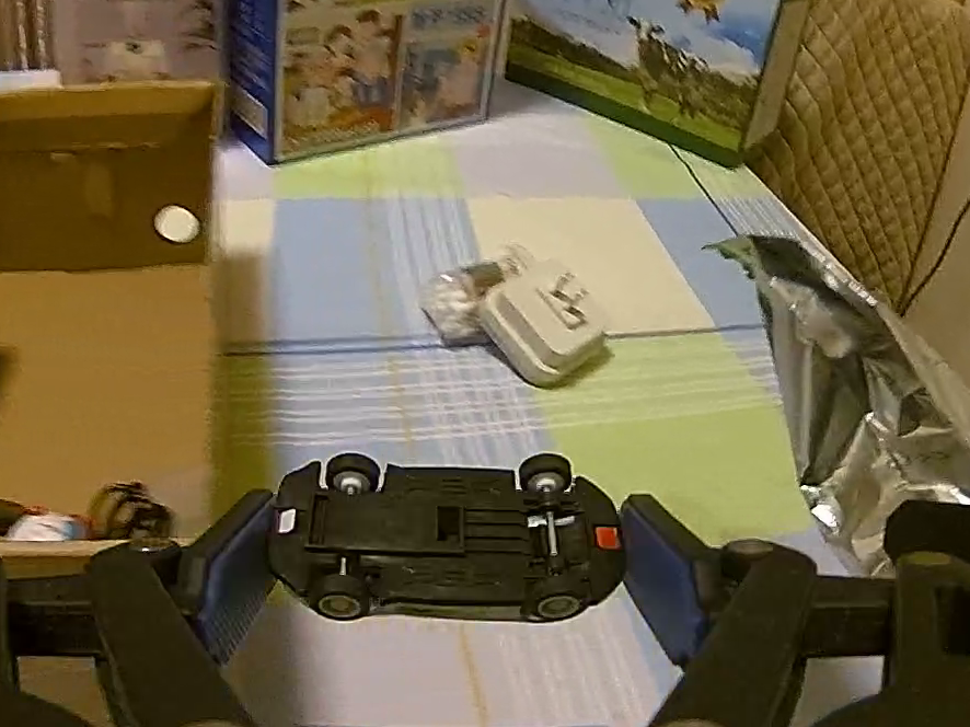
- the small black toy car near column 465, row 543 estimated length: 6 centimeters
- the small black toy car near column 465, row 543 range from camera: 12 centimeters
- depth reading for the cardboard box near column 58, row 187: 46 centimeters
